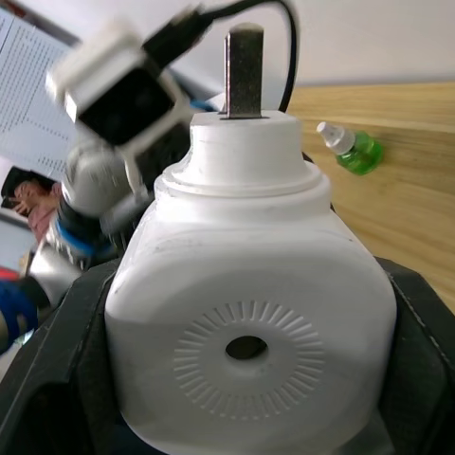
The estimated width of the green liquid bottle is 3.7 cm.
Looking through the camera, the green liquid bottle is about 39.5 cm away.
